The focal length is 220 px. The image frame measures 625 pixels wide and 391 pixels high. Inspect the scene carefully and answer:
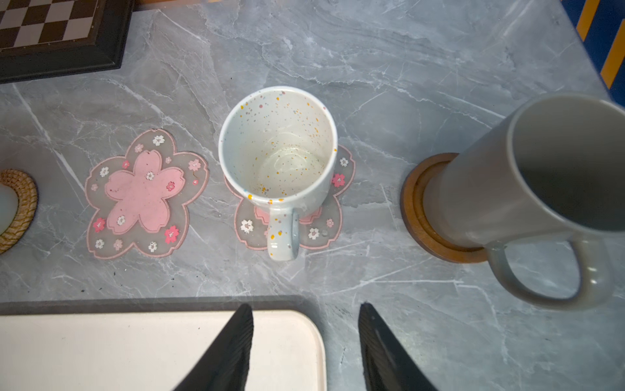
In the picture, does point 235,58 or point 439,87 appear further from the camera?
point 235,58

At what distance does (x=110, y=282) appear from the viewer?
24.0cm

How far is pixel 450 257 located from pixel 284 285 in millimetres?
165

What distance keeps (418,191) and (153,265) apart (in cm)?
29.7

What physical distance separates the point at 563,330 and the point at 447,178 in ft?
0.564

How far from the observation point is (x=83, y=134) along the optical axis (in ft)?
0.977

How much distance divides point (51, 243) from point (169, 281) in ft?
0.517

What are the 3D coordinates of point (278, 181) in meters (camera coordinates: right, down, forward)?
(-0.031, -0.009, 0.253)

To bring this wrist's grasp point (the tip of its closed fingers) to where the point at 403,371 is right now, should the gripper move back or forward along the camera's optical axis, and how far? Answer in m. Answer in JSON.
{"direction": "back", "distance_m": 0.035}

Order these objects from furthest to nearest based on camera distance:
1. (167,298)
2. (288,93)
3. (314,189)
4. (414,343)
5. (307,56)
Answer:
1. (307,56)
2. (167,298)
3. (414,343)
4. (288,93)
5. (314,189)

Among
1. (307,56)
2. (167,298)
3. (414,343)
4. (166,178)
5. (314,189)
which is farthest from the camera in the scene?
(307,56)

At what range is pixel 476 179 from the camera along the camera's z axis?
149 mm

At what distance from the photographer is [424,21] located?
0.310 m

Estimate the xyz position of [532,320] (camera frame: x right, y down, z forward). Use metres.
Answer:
(0.211, 0.114, 0.203)

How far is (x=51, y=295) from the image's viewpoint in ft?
0.789

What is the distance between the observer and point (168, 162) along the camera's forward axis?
274 mm

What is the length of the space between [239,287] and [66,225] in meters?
0.226

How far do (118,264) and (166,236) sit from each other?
5.9cm

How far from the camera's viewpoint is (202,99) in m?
0.300

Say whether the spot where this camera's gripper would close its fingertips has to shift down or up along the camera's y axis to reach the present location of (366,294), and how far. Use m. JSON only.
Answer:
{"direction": "down", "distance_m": 0.047}

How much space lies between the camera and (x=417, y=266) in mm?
223

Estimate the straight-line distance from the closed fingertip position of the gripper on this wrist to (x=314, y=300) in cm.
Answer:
13.8

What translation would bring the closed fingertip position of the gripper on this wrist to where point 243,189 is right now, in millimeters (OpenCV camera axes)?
(-42, -50, 60)

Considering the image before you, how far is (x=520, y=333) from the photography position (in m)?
0.201

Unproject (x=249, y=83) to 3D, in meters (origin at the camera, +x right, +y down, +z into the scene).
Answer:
(-0.076, -0.136, 0.301)

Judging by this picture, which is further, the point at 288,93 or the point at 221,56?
the point at 221,56

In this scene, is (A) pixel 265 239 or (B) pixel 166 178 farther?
(B) pixel 166 178
